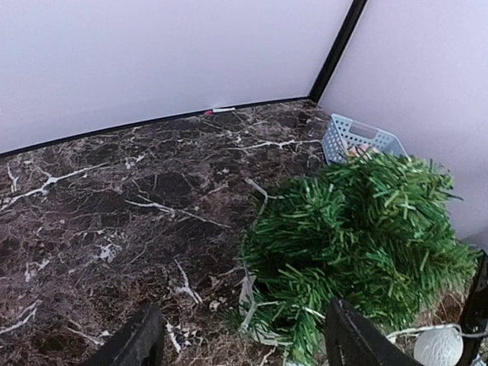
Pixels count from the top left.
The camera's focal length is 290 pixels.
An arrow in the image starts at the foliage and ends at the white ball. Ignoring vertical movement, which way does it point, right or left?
Right.

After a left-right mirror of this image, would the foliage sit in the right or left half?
Left.

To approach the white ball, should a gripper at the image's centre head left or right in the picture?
Right.

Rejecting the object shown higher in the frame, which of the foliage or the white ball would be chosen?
The white ball.

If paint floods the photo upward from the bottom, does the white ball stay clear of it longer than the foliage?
No.

